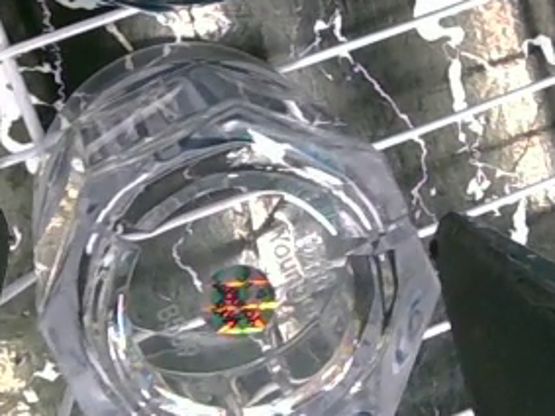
So how far away from us is the surface at [528, 283] in this picture?
I'd say 11.4 centimeters.
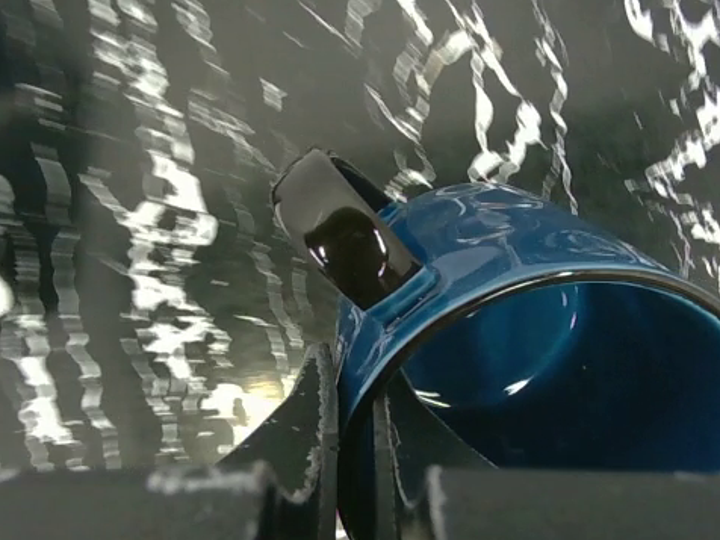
So how far away from us is the surface at [716, 34] in this picture?
I'd say 34.5 centimeters.
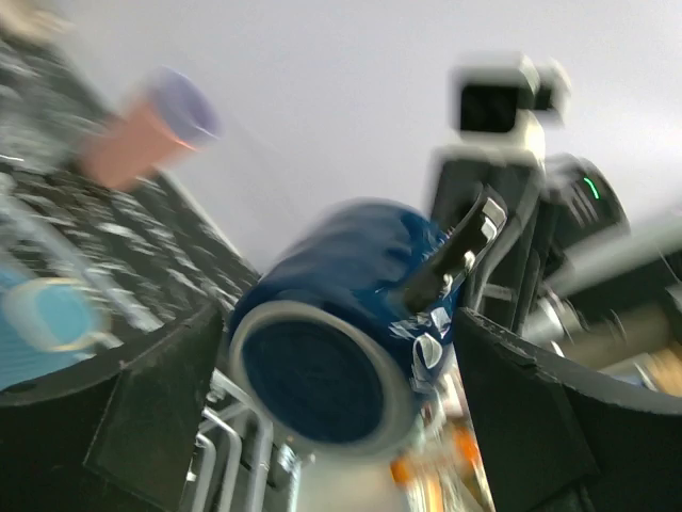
So how far away from us is the surface at [183, 340] in this picture?
I'd say 11.0 centimeters.
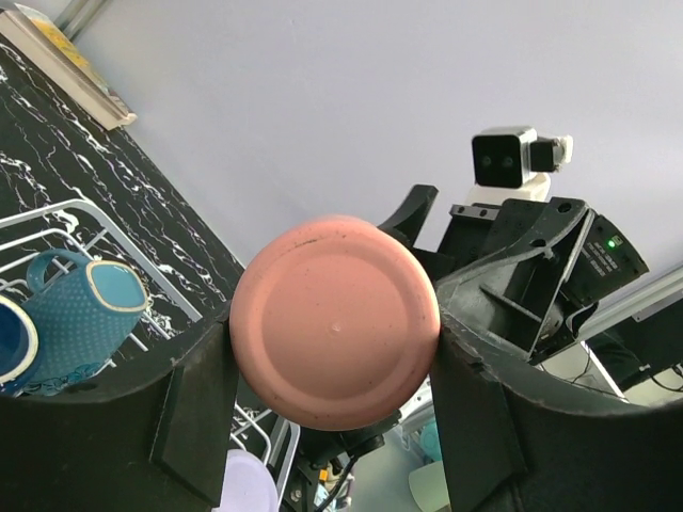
So how far away from us is the surface at [421, 35] in this picture?
I'd say 69.8 centimeters.
